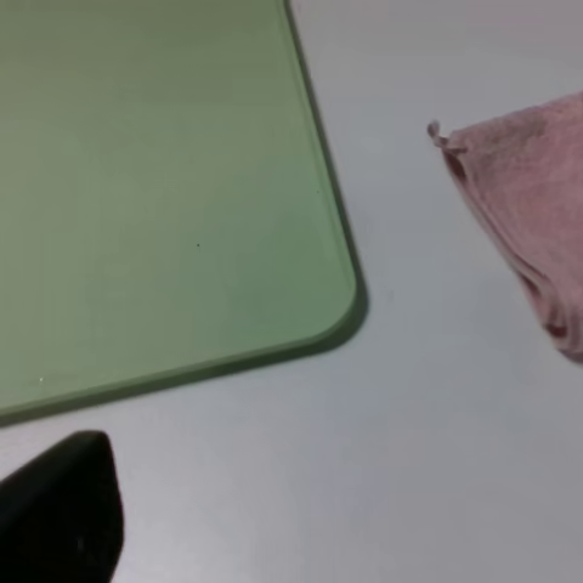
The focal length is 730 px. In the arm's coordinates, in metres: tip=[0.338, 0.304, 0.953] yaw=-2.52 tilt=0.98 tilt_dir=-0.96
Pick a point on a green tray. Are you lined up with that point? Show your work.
Green tray: pixel (147, 182)
Where the gripper would land, going straight down: below the picture
Error right in the picture ≈ -0.156 m
Error up in the picture ≈ 0.274 m
Picture right, in the arm's axes = (cos(yaw), sin(yaw)) = (cos(-2.52), sin(-2.52)) = (-0.813, -0.582)
Picture up, in the arm's axes = (-sin(yaw), cos(yaw)) = (0.582, -0.813)
Move = error right * picture right + error up * picture up = -0.156 * (-0.813, -0.582) + 0.274 * (0.582, -0.813) = (0.286, -0.132) m
Goal = tip + move = (0.338, 0.304) + (0.286, -0.132) = (0.624, 0.172) m
Distance to move = sqrt(0.286^2 + (-0.132)^2) = 0.315 m
Lined up (within 0.02 m)? 0.315 >= 0.02, so no
